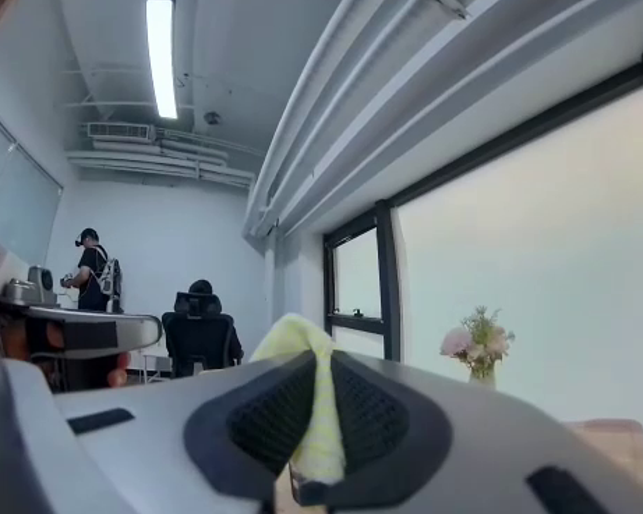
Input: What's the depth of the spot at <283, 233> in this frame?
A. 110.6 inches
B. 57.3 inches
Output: A
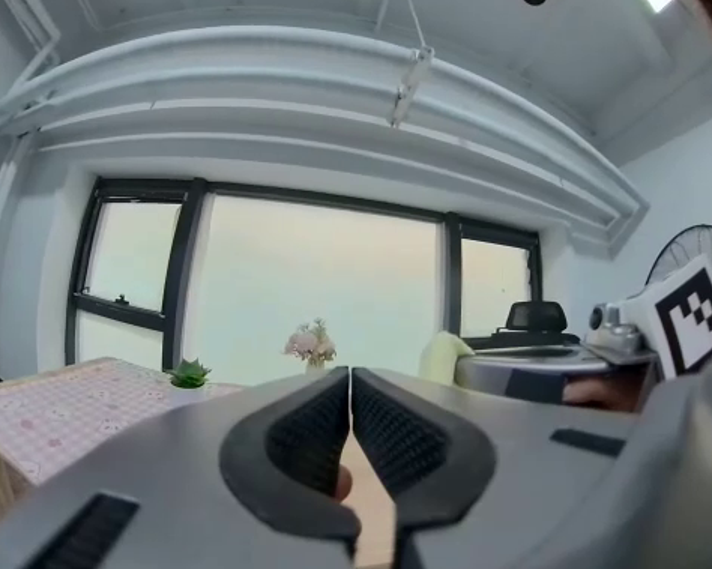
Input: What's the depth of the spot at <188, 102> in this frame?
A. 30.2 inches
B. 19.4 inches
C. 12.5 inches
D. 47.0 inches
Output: A
